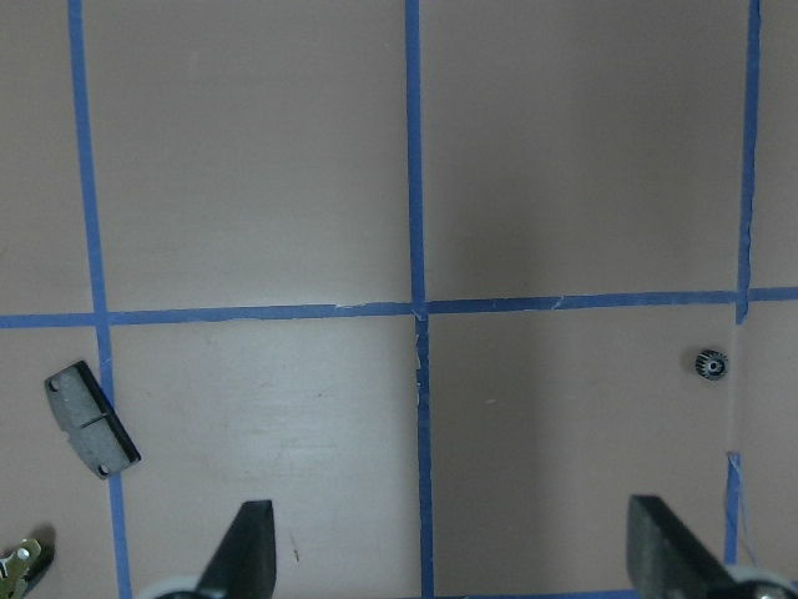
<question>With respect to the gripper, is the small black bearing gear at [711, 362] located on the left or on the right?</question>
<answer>Right</answer>
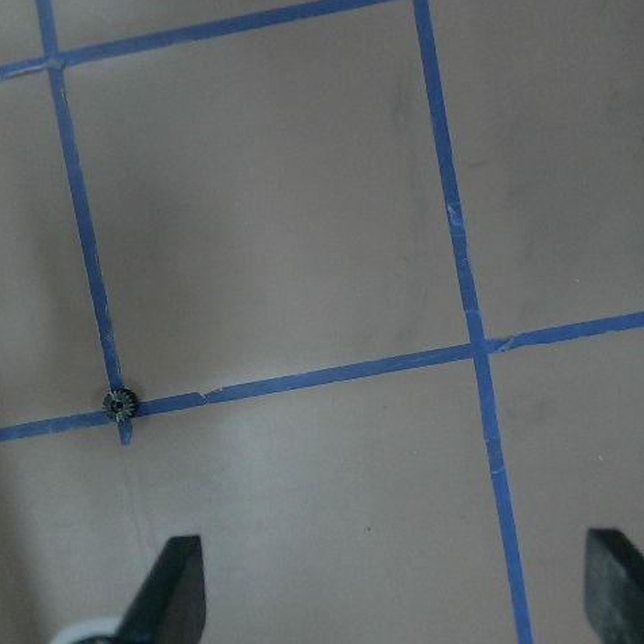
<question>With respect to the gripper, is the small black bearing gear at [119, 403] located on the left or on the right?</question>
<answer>Left</answer>
